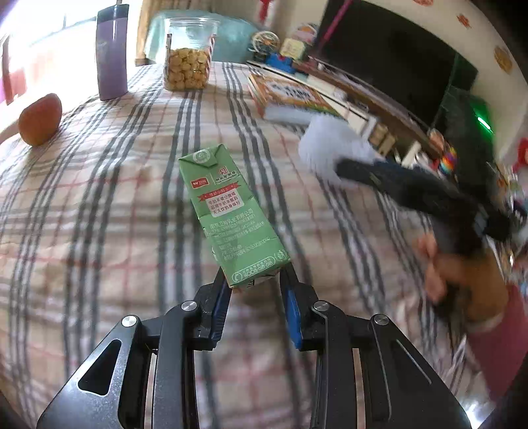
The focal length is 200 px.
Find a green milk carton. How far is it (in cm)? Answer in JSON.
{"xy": [248, 249], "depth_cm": 9.5}
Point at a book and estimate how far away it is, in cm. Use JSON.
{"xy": [281, 100], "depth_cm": 29.1}
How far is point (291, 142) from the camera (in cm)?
24.5
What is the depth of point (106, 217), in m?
0.134
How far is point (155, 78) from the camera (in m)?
0.347
